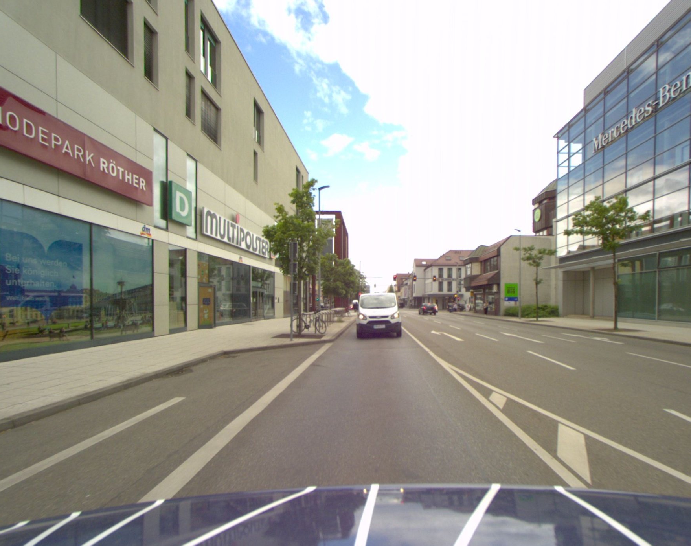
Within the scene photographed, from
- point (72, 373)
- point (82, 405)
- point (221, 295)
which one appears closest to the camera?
point (82, 405)

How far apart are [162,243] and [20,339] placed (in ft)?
20.6

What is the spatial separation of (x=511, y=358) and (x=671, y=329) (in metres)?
13.7

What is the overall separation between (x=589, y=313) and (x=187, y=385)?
32473 mm

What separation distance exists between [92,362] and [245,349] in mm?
4166

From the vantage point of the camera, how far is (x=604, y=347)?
12202 millimetres

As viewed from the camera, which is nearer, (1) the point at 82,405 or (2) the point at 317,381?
(1) the point at 82,405

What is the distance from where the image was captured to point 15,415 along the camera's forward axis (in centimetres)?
552

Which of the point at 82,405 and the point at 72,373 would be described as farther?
the point at 72,373

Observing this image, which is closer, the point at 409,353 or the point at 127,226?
the point at 409,353

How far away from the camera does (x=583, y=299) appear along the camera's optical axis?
30.1m

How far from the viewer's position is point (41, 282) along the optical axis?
31.8 ft

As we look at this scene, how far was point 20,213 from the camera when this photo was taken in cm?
934

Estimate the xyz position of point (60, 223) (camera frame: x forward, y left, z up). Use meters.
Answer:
(10.44, 7.51, 1.25)

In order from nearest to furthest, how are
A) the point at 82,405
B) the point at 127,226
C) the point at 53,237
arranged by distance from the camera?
the point at 82,405 < the point at 53,237 < the point at 127,226

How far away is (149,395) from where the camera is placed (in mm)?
6947

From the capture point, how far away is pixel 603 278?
27633mm

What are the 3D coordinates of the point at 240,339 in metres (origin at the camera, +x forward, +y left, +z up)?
(14.46, 4.09, -2.71)

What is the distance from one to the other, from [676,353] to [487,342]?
5.85 metres

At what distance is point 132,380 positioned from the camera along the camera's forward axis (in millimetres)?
7820

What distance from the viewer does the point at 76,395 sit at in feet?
21.6

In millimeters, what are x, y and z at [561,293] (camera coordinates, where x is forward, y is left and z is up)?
(30641, -19619, -1862)

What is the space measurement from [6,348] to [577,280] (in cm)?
3559
